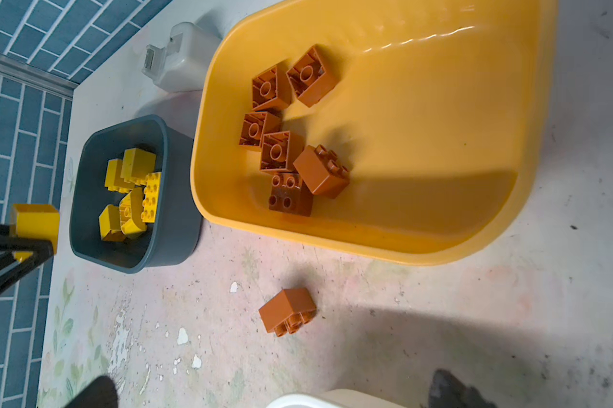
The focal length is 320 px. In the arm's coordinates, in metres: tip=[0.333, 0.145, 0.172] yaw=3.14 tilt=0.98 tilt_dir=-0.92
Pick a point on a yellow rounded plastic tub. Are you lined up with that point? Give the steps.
Yellow rounded plastic tub: at (430, 29)
Where the gripper would land, going straight down: (430, 334)
Error right in the picture ~ 0.028 m
Error up in the picture ~ 0.195 m
Picture right, in the arm's axes = (cos(yaw), sin(yaw)) = (cos(3.14), sin(3.14)) = (-1.000, 0.002)
Picture up, in the arm's axes = (-sin(yaw), cos(yaw)) = (-0.002, -1.000)
Move = error right * picture right + error up * picture up = 0.028 * (-1.000, 0.002) + 0.195 * (-0.002, -1.000) = (-0.028, -0.195) m
New position = tip + move = (0.333, 0.145) + (-0.028, -0.195) = (0.305, -0.050) m
Distance to move = sqrt((-0.028)**2 + (-0.195)**2) = 0.197 m
Lined up (within 0.02 m)? 0.197 >= 0.02, so no
